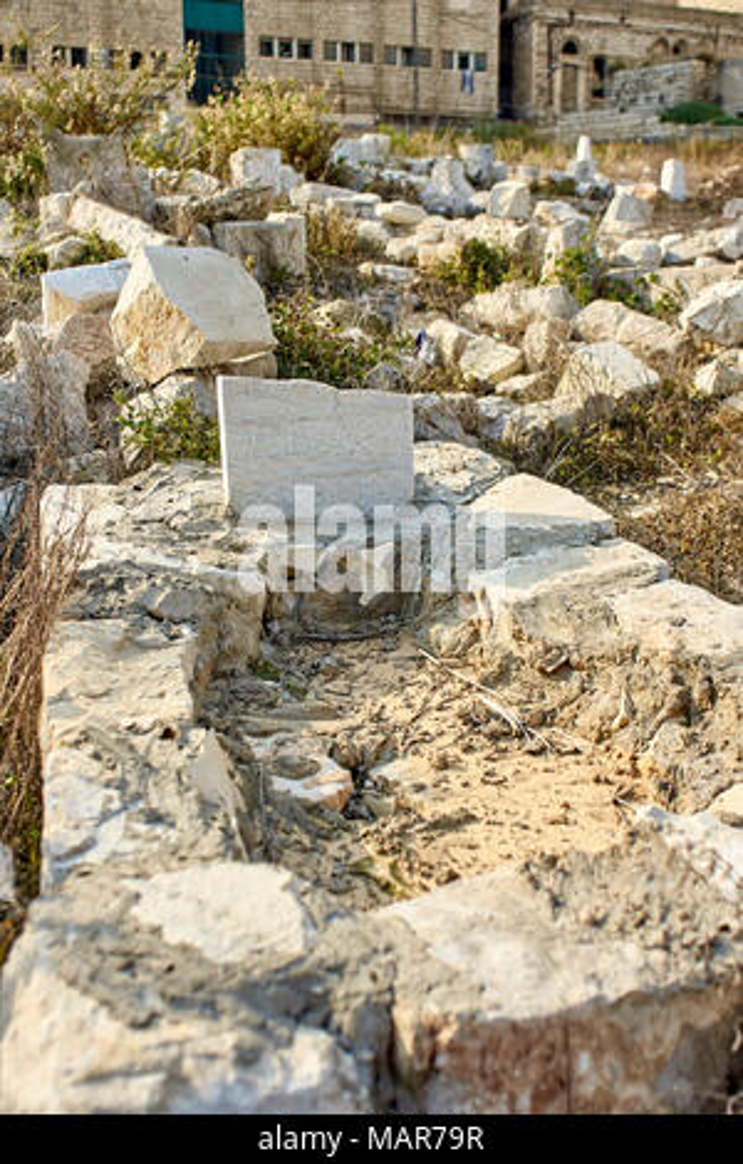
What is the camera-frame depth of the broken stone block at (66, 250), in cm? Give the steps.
Edges: (45, 252), (86, 252)
True size parallel to the image plane ~ 29.0 cm
Size in the image = 86 - 45 = 41 px
Focal length ~ 1010 px
Depth = focal length * true size / size in the image = 1010 * 29.0 / 41 = 714.4 cm
